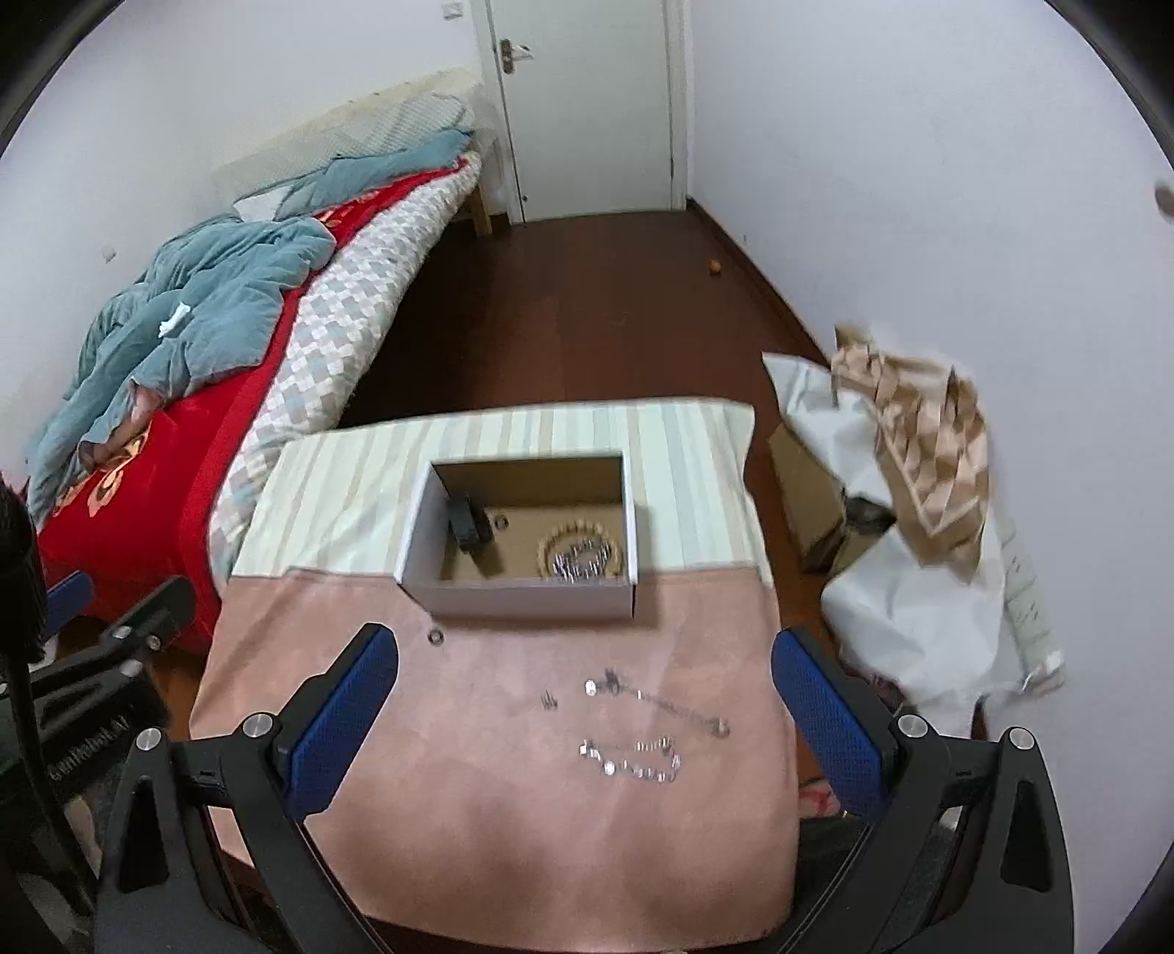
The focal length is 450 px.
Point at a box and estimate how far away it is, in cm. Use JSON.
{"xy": [527, 494], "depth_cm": 42.2}
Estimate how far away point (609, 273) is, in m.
1.599
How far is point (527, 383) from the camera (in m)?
1.233
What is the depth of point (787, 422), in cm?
81.5
